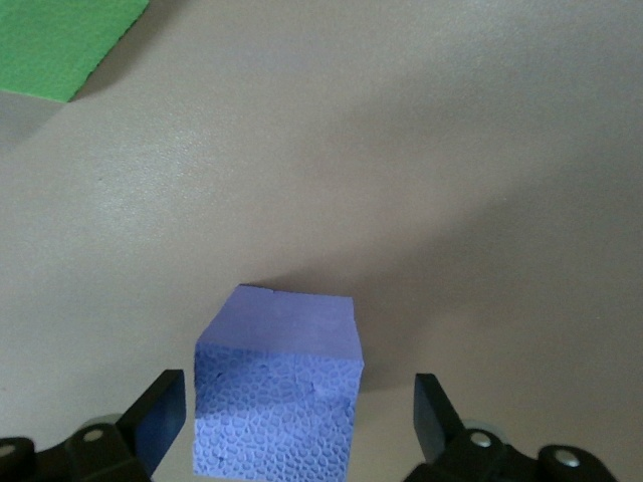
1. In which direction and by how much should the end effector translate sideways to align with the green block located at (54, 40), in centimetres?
Left 8.9 cm.
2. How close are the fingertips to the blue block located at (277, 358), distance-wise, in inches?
Approx. 1.4 in.
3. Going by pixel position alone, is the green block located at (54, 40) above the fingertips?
Yes.
